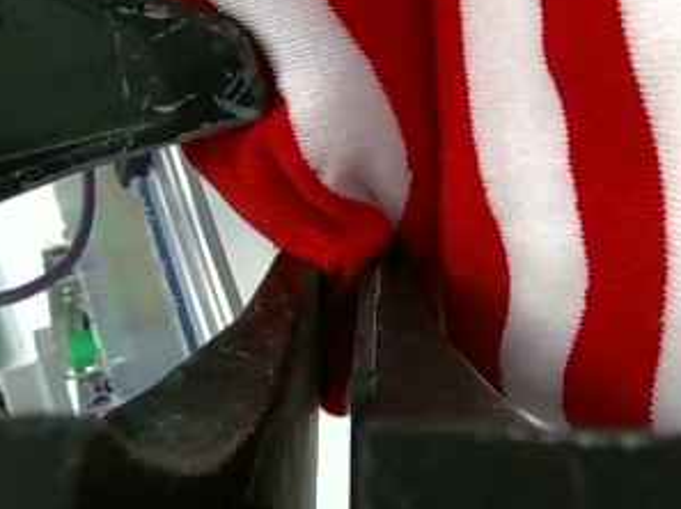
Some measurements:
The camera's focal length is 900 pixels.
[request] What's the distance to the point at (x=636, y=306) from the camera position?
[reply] Roughly 0.091 m
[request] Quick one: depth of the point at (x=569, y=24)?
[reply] Roughly 0.090 m
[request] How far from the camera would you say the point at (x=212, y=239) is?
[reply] Roughly 0.320 m
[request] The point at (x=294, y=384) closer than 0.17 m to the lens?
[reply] Yes
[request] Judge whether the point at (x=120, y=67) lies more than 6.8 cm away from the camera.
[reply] Yes
